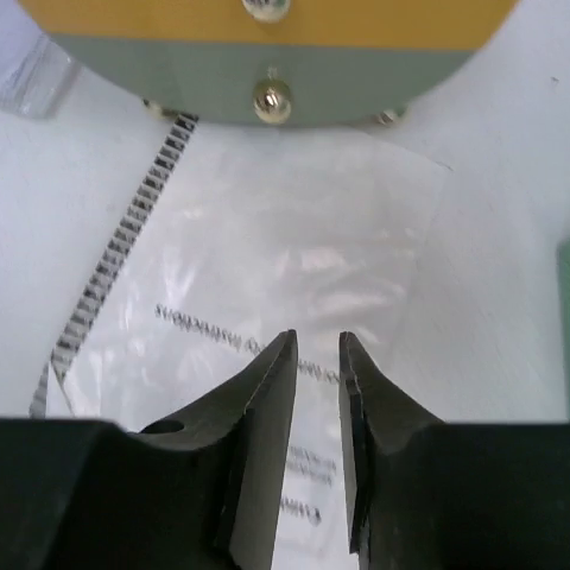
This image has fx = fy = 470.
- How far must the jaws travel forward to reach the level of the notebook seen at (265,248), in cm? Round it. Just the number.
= 13
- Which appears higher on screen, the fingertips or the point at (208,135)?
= the point at (208,135)
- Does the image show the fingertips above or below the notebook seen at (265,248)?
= below
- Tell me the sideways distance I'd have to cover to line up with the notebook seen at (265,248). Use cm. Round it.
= 4 to the left
